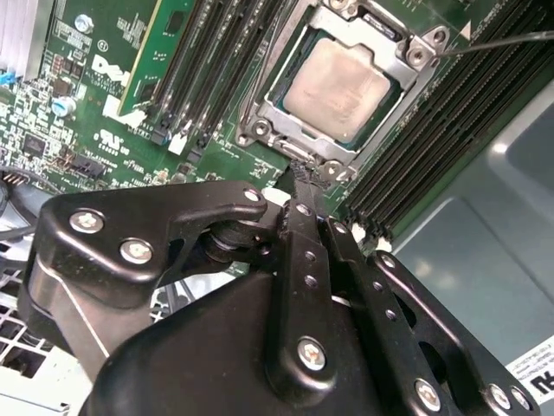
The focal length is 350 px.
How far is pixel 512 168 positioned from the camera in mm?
174

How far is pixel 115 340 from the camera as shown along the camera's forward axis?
6.1cm

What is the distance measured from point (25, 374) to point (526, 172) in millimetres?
288

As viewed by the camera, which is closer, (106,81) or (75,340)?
(75,340)

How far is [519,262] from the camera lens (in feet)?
0.481

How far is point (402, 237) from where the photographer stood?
0.222 m

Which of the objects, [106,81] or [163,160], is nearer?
[106,81]

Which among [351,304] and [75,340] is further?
[351,304]

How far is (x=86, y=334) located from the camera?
0.062 metres

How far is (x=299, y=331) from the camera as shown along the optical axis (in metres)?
0.066

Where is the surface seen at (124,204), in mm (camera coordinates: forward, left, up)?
(80, 35, 1)

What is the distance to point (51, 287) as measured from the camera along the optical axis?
0.067m

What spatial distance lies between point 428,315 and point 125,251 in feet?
0.281

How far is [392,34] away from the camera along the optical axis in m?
0.158

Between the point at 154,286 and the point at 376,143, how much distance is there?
154 mm

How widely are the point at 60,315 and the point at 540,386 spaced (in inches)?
5.97

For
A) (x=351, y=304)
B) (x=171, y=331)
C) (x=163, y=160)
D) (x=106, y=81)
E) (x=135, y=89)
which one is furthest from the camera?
(x=163, y=160)

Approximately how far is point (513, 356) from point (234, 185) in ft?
0.413

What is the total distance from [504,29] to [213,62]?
13.9 centimetres

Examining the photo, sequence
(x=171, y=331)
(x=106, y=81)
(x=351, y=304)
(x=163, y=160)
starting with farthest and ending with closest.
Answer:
(x=163, y=160) > (x=106, y=81) > (x=351, y=304) > (x=171, y=331)

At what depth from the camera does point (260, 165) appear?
0.201m

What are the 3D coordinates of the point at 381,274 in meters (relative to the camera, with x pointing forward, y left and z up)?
(0.103, -0.032, -0.020)

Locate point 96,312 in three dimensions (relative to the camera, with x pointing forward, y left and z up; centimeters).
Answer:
(6.4, 3.3, -2.0)
